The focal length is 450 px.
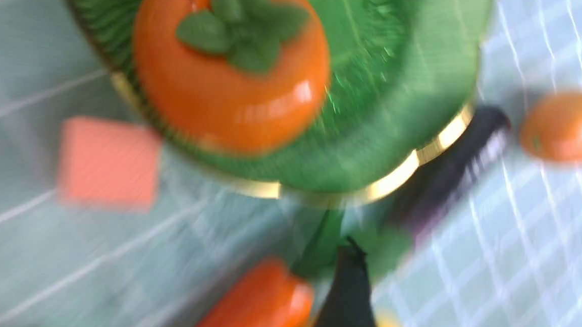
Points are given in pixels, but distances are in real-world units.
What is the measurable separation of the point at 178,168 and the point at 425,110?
163mm

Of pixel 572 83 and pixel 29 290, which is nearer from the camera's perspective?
pixel 29 290

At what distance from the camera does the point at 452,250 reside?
38.0 cm

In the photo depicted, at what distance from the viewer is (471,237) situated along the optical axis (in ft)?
1.285

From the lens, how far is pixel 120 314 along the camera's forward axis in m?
0.247

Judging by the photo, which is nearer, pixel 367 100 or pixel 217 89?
pixel 217 89

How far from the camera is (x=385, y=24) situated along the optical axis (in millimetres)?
307

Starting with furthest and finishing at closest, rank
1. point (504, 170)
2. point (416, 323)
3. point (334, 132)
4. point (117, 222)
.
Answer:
point (504, 170) → point (334, 132) → point (117, 222) → point (416, 323)

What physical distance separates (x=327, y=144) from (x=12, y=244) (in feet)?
0.569

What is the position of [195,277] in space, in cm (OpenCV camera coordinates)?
(-5.5, 6.6, 26.5)

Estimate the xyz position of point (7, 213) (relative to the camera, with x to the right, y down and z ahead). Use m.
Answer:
(-0.132, 0.023, 0.217)

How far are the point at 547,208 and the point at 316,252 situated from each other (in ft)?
0.965

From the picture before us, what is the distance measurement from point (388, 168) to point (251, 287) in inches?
4.32

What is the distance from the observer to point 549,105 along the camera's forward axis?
36.7cm

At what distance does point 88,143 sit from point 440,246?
0.930 feet

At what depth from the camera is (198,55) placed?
19.9cm

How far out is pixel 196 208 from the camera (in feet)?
0.861

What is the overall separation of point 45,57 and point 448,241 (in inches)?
12.41

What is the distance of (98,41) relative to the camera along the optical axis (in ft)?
0.652

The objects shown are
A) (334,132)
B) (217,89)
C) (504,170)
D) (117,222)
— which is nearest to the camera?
(217,89)

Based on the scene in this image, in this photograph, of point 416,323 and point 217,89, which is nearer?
point 416,323

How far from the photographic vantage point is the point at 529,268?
431mm

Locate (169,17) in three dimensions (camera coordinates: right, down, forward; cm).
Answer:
(-5.2, -6.3, 19.9)
